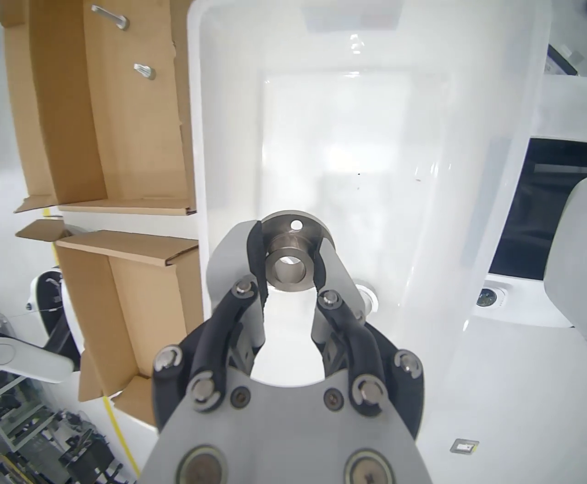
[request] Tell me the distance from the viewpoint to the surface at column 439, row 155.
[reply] 7.4 inches
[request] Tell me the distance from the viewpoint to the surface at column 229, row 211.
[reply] 10.5 inches
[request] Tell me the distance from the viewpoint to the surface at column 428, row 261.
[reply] 8.5 inches
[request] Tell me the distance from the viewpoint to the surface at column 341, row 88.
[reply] 7.7 inches
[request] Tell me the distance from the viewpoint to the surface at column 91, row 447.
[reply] 88.6 inches
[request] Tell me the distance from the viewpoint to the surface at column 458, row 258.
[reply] 8.2 inches
